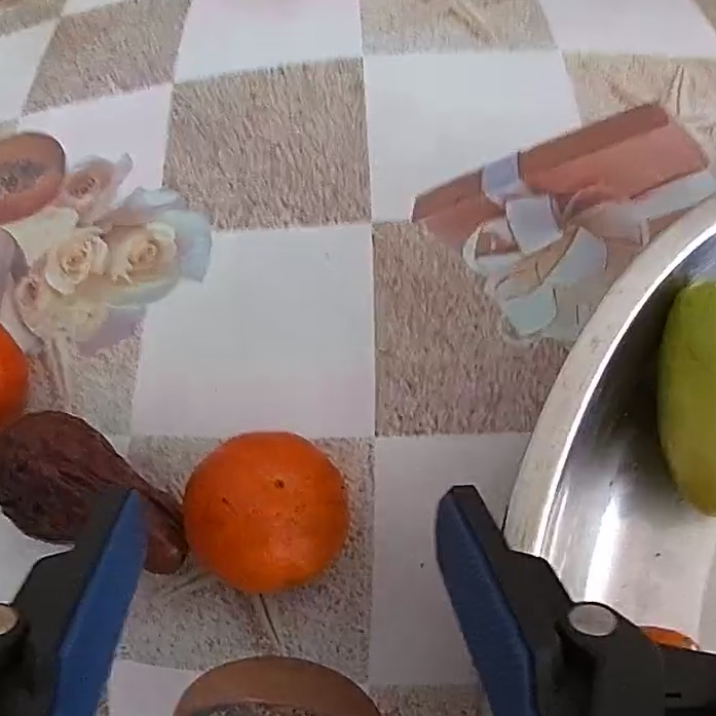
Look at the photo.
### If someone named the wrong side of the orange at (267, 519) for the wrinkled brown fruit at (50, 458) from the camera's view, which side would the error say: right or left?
right

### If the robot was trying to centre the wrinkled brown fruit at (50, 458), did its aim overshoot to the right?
yes

